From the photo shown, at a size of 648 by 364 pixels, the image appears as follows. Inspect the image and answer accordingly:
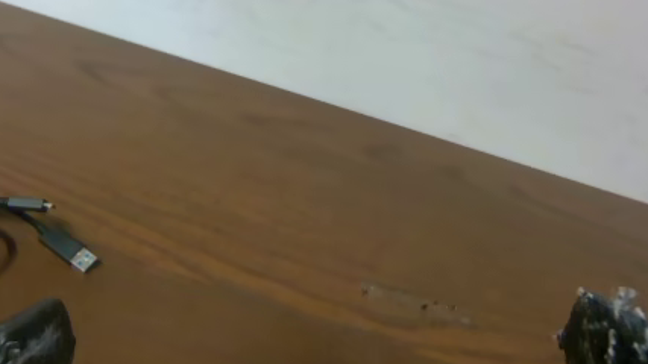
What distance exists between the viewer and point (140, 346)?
0.274m

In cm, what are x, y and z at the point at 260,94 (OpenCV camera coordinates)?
(-7.7, -10.5, 59.1)

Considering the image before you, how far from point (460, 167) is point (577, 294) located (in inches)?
7.49

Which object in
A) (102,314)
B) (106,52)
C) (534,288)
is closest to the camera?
(102,314)

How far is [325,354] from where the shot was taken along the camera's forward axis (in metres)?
0.303

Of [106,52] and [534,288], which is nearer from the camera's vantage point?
[534,288]

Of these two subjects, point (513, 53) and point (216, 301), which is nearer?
point (216, 301)

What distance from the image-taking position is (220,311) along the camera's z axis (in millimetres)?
309

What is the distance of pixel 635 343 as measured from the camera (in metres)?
0.079

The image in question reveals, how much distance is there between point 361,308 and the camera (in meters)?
0.343

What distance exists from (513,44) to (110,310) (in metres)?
0.491

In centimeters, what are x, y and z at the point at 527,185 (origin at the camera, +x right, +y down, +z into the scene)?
(23.3, 0.4, 57.3)

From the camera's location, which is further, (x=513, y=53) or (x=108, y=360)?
(x=513, y=53)

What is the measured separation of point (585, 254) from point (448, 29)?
27.8cm

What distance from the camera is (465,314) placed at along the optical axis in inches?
14.43

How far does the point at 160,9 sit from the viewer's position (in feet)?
1.971

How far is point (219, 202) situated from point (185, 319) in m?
0.122

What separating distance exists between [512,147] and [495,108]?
5.7cm

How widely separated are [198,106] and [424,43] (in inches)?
10.57

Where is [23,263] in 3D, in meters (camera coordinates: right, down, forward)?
(-0.186, 0.050, 0.298)

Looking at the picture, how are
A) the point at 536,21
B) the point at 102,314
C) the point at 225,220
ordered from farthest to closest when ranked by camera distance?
the point at 536,21
the point at 225,220
the point at 102,314

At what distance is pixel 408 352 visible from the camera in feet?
1.057

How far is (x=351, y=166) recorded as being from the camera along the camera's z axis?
19.82 inches
